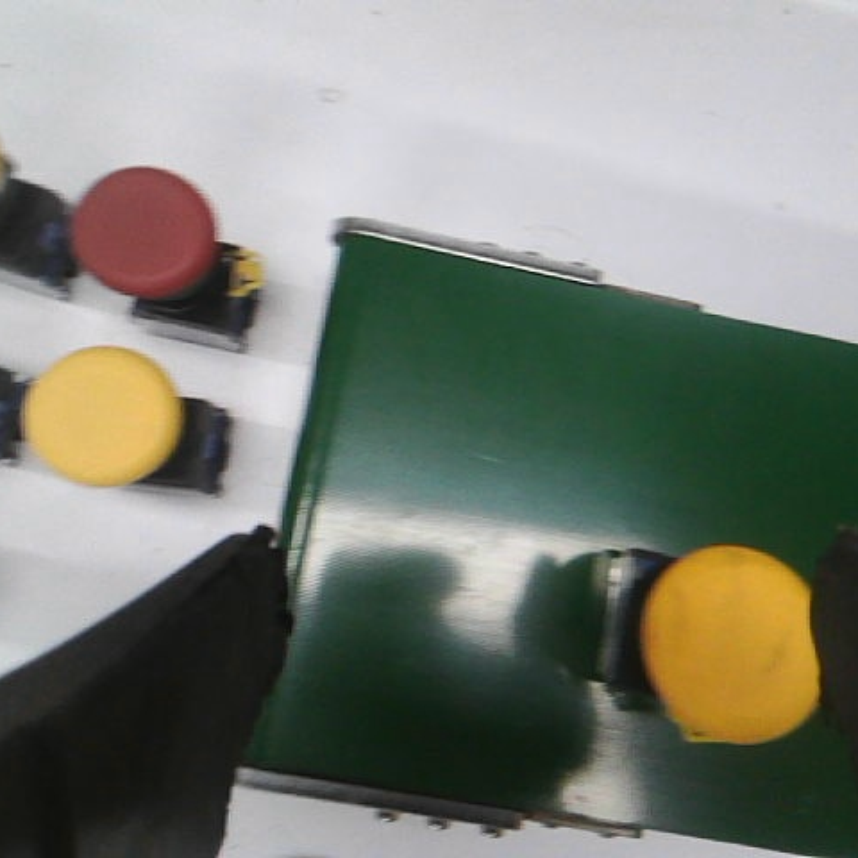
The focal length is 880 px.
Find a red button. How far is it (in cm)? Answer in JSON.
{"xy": [143, 222], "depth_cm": 24.6}
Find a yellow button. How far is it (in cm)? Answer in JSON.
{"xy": [102, 412], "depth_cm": 23.4}
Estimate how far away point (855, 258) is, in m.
0.366
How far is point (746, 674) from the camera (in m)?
0.178
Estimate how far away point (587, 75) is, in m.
0.364
